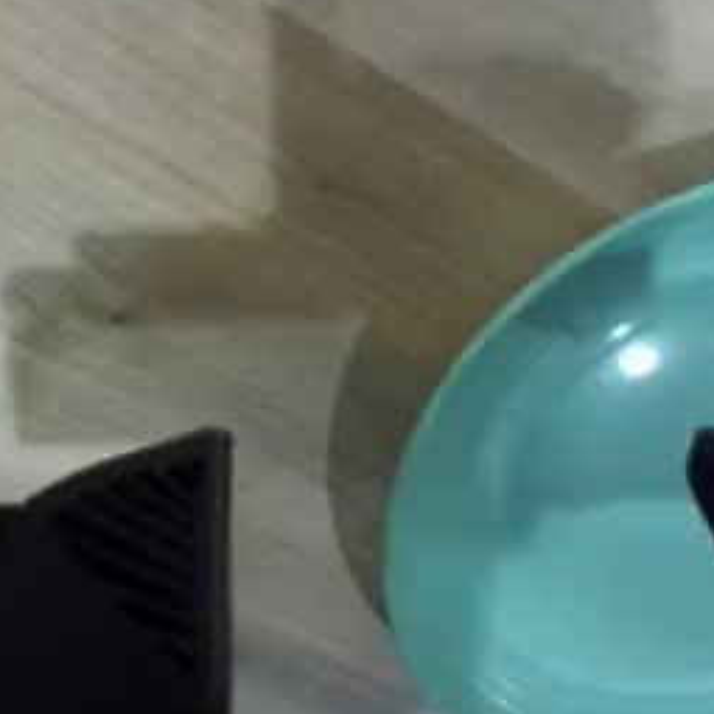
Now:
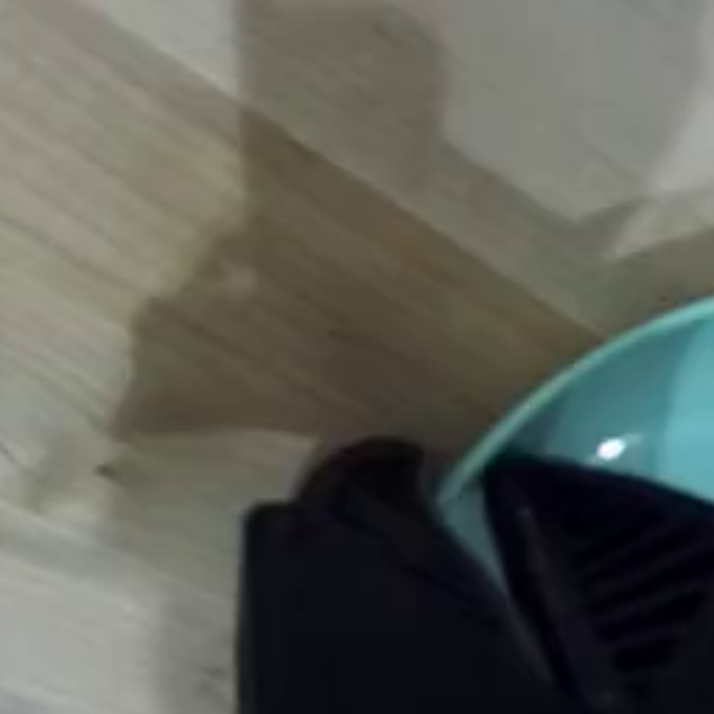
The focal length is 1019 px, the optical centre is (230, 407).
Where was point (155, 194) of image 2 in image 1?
[144, 57]
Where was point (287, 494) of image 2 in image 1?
[278, 338]
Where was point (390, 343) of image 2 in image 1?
[359, 189]
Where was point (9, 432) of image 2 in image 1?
[31, 283]
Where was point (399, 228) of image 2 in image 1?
[358, 80]
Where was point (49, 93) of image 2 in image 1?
out of view
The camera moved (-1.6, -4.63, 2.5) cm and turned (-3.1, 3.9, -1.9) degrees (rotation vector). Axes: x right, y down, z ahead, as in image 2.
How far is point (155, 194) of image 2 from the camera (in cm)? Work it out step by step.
Same point in image 1: (144, 57)
Lens distortion: small
Without the rotation = (144, 57) rotated by (3.1, -3.9, 1.9) degrees = (84, -13)
Parallax in y = -13 - 194 = -207 px
Pixels from centre = -13 - 407 = -420 px
Depth = (focal length * move down - pixels from centre * move ahead) / parallax = (1019 * (-4.63) - (-420) * 2.5) / (-207) = (-4717.97 - (-1050)) / (-207) = -3667.97 / (-207) = 17.7 cm
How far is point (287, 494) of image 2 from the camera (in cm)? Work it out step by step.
Same point in image 1: (278, 338)
Lens distortion: small
Without the rotation = (278, 338) rotated by (3.1, -3.9, 1.9) degrees = (212, 283)
Parallax in y = 283 - 494 = -211 px
Pixels from centre = 283 - 407 = -124 px
Depth = (focal length * move down - pixels from centre * move ahead) / parallax = (1019 * (-4.63) - (-124) * 2.5) / (-211) = (-4717.97 - (-310)) / (-211) = -4407.97 / (-211) = 20.9 cm
